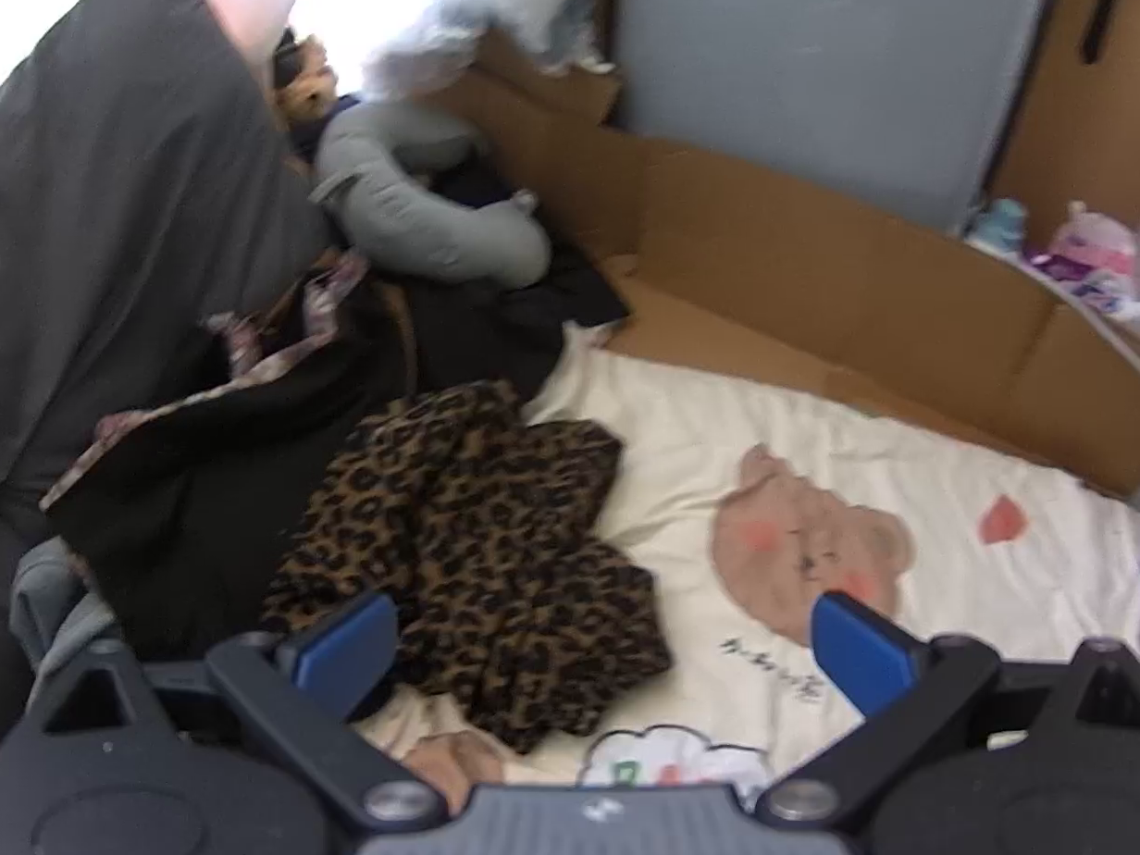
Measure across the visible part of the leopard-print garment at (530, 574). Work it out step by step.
Physical size ≈ 30.9 cm
Edge pixels: (327, 474), (665, 641)
Size in pixels = √((665 - 327)² + (641 - 474)²) = 377 px
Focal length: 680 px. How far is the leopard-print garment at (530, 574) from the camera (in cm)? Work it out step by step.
Depth = focal length × physical size / size in pixels = 680 × 30.9 / 377 = 55.7 cm
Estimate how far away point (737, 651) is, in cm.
57.0
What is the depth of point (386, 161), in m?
0.66
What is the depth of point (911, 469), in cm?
71.9
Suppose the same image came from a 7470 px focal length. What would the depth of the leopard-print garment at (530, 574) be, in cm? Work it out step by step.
Depth = focal length × physical size / size in pixels = 7470 × 30.9 / 377 = 612.3 cm
